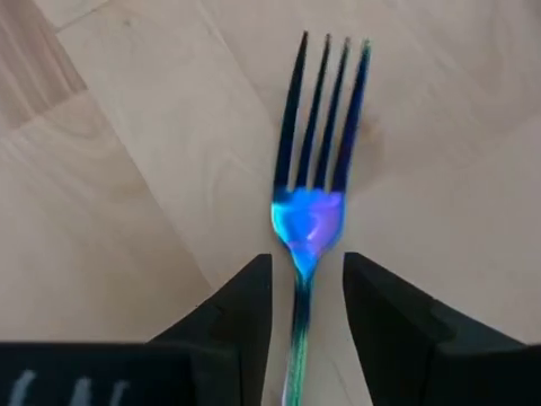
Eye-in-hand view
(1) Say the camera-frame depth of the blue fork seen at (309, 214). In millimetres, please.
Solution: 119 millimetres
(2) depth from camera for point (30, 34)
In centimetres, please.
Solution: 11.9 centimetres
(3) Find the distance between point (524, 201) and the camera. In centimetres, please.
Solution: 13.2 centimetres
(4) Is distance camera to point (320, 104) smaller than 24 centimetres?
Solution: yes
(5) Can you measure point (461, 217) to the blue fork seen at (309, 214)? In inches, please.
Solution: 2.3 inches
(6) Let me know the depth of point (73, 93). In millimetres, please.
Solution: 120 millimetres
